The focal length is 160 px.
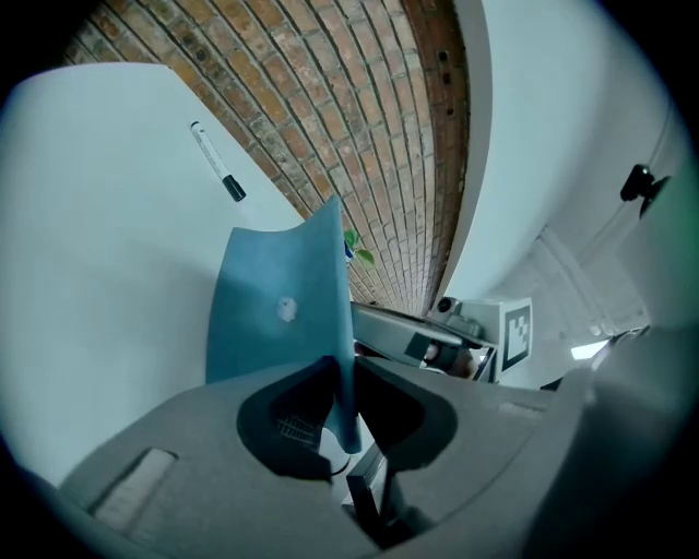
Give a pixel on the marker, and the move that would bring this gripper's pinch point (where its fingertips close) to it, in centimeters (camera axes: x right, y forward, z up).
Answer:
(218, 163), offset (-18.5, 6.0, 21.3)

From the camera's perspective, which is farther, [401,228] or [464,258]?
[464,258]

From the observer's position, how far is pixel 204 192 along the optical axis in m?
0.148

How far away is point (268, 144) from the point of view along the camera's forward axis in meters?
0.362

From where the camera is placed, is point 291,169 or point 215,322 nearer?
point 215,322

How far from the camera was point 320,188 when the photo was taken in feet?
1.722

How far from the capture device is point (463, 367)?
0.372ft

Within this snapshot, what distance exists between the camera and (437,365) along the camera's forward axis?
119 millimetres

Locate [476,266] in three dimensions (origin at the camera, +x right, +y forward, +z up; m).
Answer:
(1.161, 1.230, 0.084)

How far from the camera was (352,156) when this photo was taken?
46.1cm

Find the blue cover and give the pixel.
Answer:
(279, 318)

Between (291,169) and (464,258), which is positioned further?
(464,258)

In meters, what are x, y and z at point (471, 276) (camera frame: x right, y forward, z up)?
(1.258, 1.412, -0.003)

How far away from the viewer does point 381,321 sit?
0.390ft

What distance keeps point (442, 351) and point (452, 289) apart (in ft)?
5.880

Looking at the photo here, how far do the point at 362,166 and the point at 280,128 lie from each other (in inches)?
11.16

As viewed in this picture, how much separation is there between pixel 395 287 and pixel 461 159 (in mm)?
1065

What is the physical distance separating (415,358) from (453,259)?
1.222 metres

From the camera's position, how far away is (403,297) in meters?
1.694
